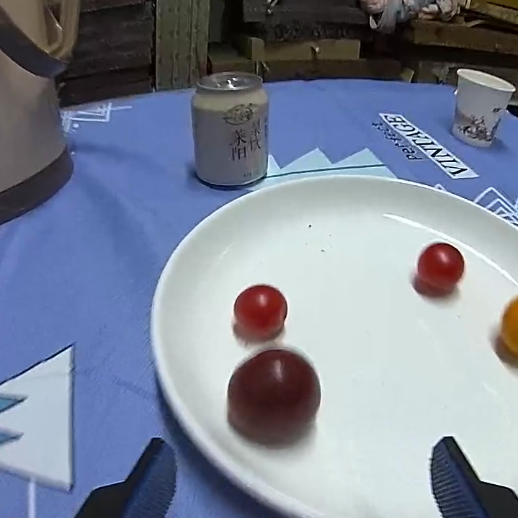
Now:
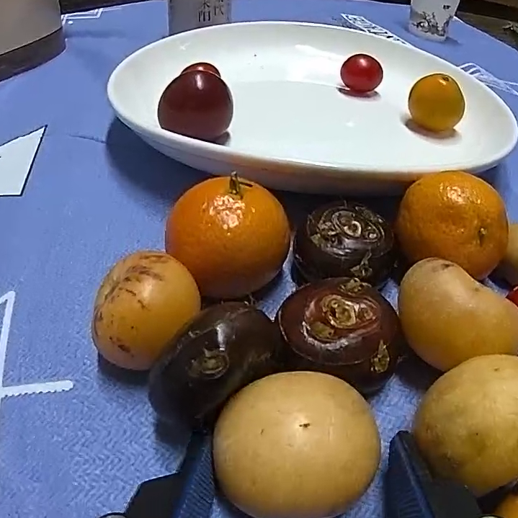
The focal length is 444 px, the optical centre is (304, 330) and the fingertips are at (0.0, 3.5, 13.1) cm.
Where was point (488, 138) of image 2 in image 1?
out of view
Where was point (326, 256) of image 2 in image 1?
out of view
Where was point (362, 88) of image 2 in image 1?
[442, 289]
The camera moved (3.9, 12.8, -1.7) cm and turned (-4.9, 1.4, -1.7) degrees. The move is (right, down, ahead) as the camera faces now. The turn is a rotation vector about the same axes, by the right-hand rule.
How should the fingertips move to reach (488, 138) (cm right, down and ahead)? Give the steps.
Same point in image 1: out of view, so can't triangulate
Estimated depth ≈ 24.3 cm
Right of the camera ≈ 11.5 cm
Down from the camera ≈ -12.0 cm
From the fingertips = (right, down, depth) − fingertips = (11.5, -12.0, 24.3) − (0.0, 3.5, 13.1) = (11.5, -15.5, 11.2) cm
Between the fingers? no
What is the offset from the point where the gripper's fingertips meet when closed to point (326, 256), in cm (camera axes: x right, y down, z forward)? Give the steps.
Same point in image 1: out of view, so can't triangulate
Estimated depth ≈ 15.9 cm
Right of the camera = (x − centre x) × depth / focal length = (326 − 304) × 15.9 / 444 = 0.8 cm
Down from the camera = (y − centre y) × depth / focal length = (256 − 330) × 15.9 / 444 = -2.7 cm
From the fingertips = (right, down, depth) − fingertips = (0.8, -2.7, 15.9) − (0.0, 3.5, 13.1) = (0.8, -6.2, 2.8) cm
Between the fingers? no
